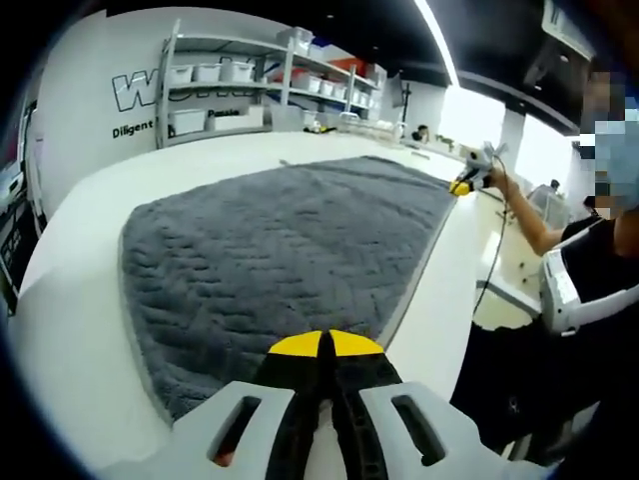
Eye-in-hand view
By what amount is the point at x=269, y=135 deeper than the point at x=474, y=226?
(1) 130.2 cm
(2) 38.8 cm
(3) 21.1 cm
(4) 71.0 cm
4
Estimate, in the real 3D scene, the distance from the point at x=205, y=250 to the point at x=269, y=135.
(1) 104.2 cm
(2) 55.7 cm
1
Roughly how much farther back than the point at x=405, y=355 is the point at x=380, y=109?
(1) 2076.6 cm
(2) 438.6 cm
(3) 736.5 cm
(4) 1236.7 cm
2
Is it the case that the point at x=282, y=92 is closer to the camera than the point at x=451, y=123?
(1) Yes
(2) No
1
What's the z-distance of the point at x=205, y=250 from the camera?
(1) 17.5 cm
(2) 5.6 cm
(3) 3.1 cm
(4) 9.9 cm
1
